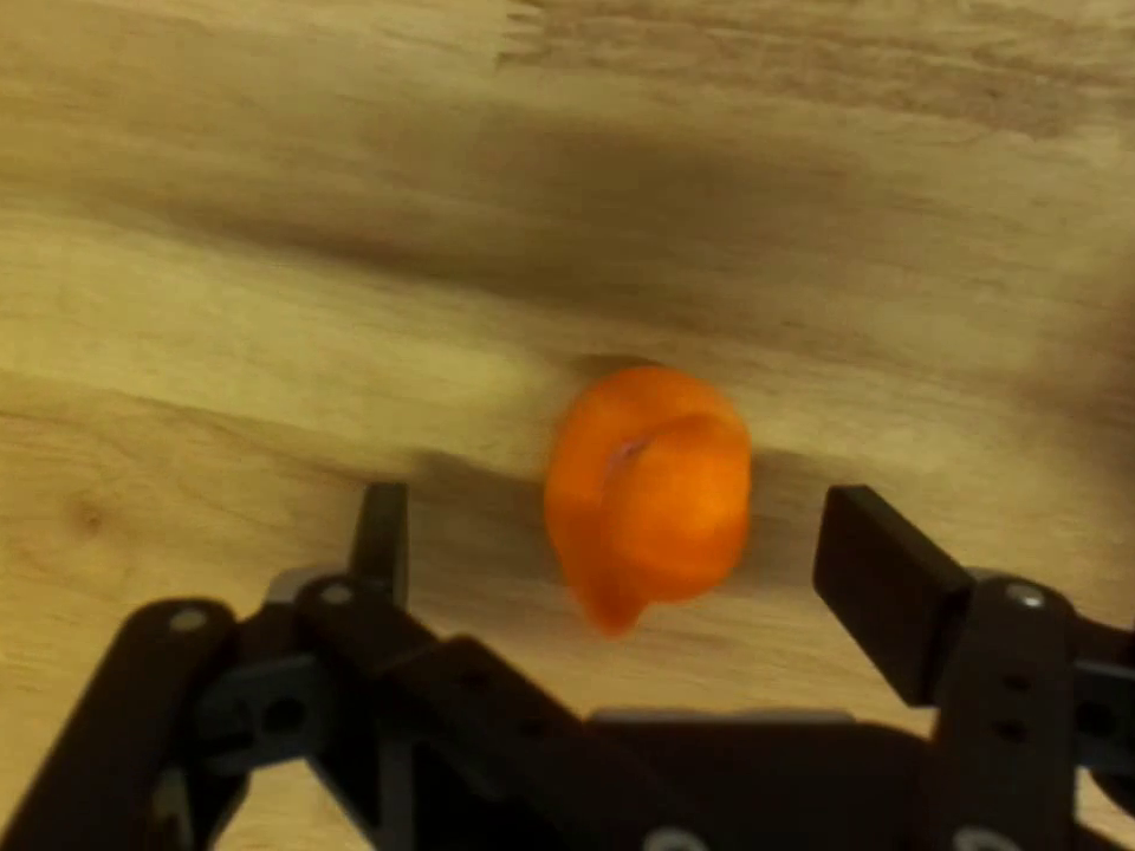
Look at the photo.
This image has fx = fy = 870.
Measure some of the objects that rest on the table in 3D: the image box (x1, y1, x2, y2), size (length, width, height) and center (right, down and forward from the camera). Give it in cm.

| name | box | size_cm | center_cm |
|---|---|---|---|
| orange pepper | [544, 366, 751, 637] | [4.2, 3.7, 3.4] | [1.3, 1.0, 16.7] |

